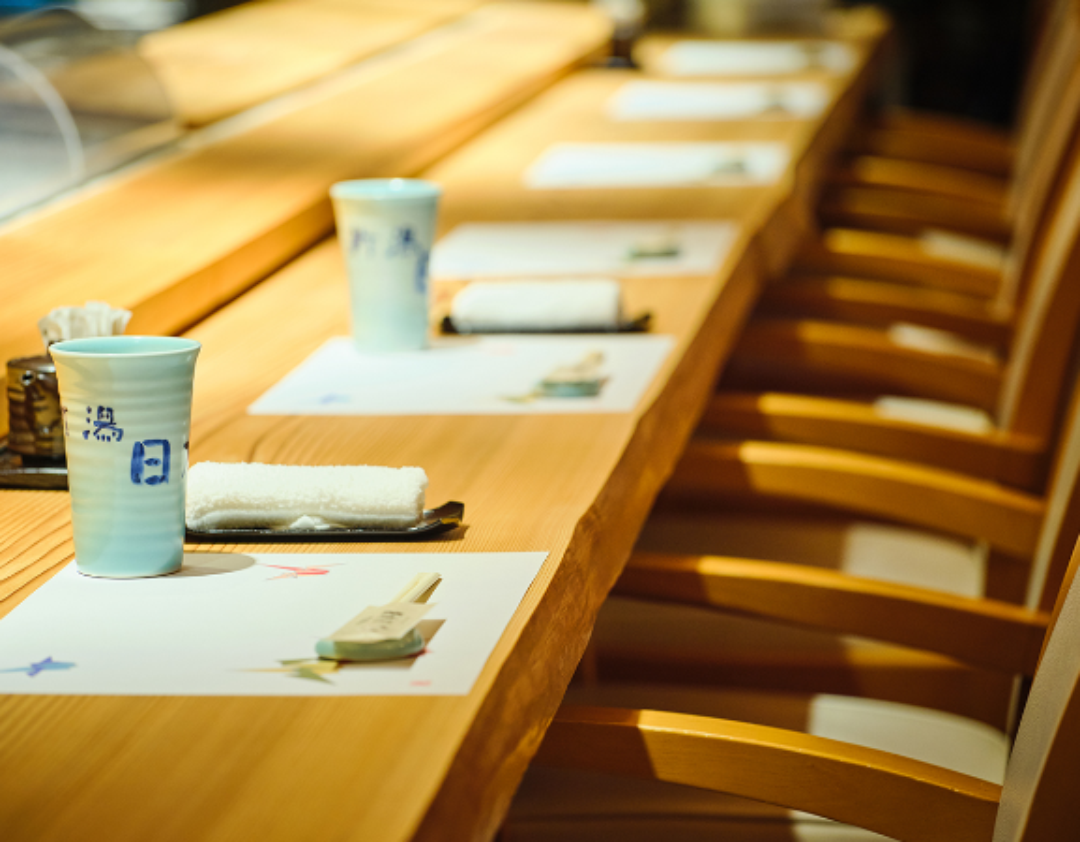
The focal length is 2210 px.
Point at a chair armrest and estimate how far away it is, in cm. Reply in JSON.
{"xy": [846, 605], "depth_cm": 157.5}
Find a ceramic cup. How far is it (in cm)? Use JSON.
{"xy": [126, 450], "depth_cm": 119.1}
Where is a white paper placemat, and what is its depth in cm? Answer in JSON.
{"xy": [465, 378], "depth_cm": 164.5}
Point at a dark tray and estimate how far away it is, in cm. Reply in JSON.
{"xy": [307, 536], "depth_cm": 128.2}
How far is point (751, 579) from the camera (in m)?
1.59
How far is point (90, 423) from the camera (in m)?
1.19
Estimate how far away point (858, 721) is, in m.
1.65
